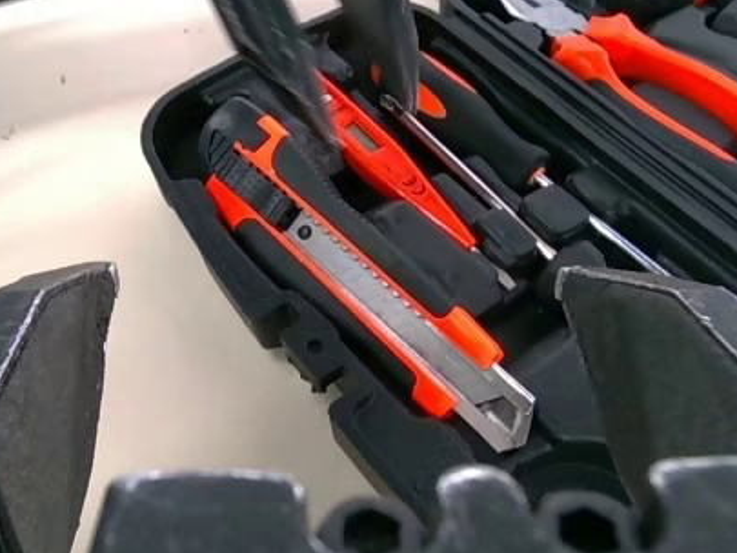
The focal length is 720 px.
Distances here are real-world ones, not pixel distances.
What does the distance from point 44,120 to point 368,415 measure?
192 millimetres

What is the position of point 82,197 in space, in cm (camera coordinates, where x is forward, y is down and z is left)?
(27.1, -3.1, 11.0)

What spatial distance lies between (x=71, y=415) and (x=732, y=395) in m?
0.068

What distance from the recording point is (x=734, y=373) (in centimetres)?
7.0

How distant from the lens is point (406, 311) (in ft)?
0.755

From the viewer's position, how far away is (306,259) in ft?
0.793

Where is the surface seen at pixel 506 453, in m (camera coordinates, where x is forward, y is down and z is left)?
(0.215, 0.051, -0.040)

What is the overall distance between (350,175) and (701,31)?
0.538 feet

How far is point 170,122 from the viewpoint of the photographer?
265mm

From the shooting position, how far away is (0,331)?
67 mm

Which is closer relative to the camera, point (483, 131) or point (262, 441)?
point (262, 441)

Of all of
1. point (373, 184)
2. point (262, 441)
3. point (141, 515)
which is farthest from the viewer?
point (373, 184)

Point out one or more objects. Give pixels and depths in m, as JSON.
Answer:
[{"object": "utility knife", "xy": [364, 279], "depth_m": 0.236}]

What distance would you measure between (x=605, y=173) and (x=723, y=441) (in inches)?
8.34

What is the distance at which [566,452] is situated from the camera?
0.709ft

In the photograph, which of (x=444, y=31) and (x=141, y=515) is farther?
(x=444, y=31)

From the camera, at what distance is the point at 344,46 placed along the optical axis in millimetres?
303

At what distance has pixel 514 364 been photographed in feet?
0.761
